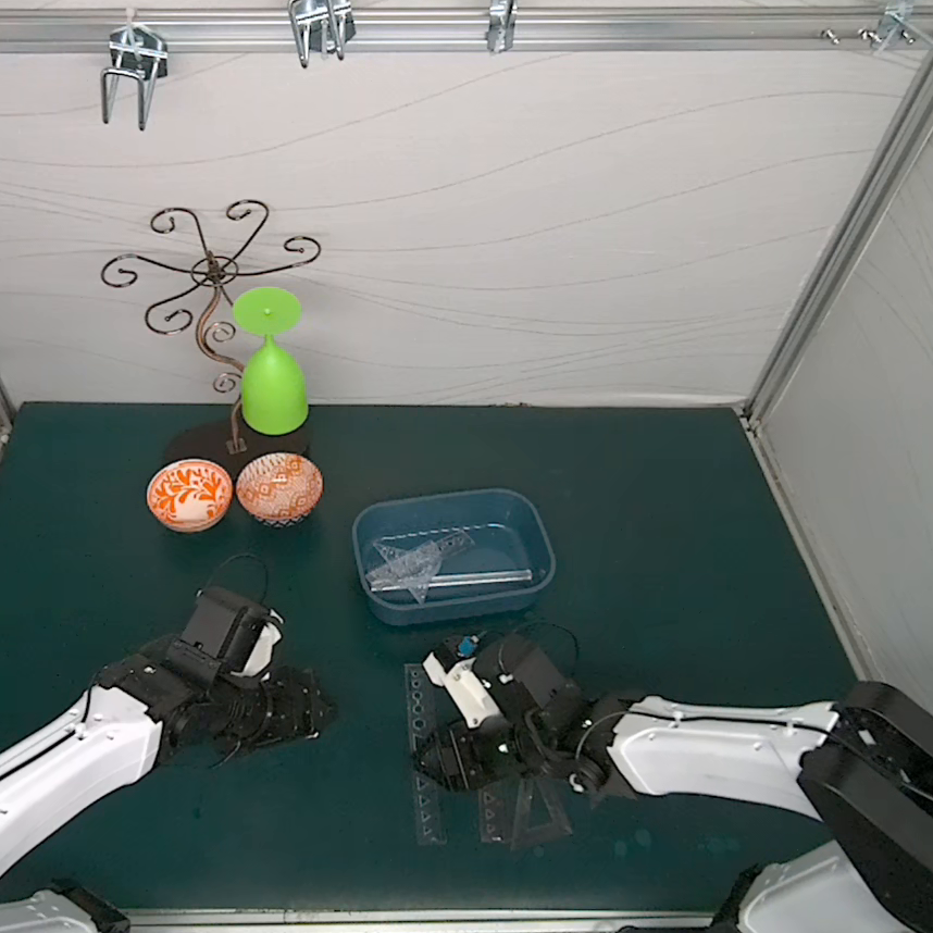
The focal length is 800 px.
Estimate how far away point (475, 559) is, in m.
1.06
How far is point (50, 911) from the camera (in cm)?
61.7
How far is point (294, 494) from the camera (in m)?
1.12
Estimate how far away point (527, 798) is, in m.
0.86
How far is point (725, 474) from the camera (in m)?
1.16
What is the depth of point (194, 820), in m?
0.85
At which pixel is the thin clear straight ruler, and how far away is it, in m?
(415, 580), 1.024 m
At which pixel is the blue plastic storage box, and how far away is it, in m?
(431, 557), 1.052 m
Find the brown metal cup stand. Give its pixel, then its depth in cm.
(228, 439), 115.5 cm
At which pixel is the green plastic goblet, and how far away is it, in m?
(273, 394), 0.940 m
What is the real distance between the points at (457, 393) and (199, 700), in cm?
74.1
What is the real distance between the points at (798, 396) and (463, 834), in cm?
82.6
